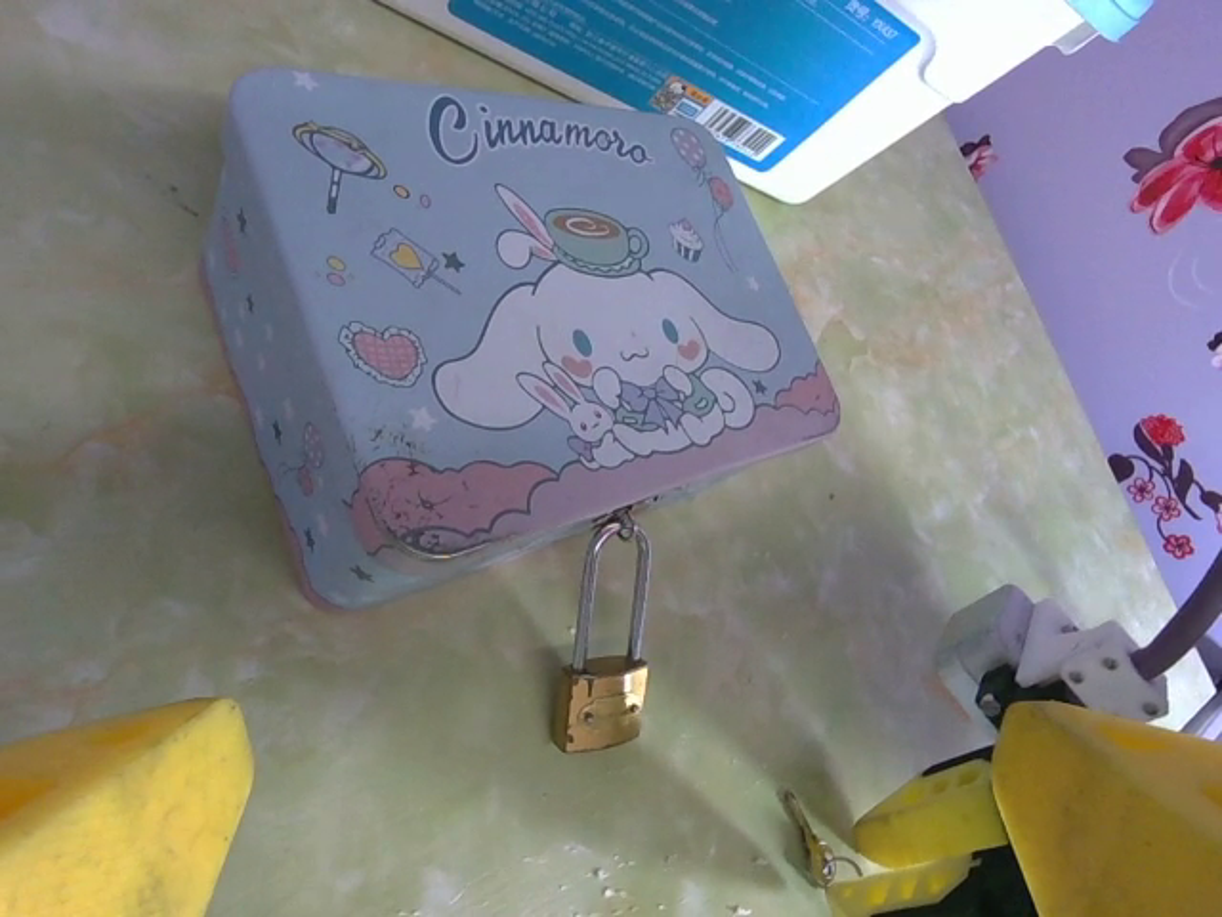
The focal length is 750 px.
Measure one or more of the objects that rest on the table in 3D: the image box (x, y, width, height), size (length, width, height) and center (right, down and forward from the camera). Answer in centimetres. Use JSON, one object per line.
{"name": "blue Cinnamoroll tin box", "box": [202, 69, 636, 539], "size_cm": [16.8, 12.8, 7.6], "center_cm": [-2.6, -3.7, 24.4]}

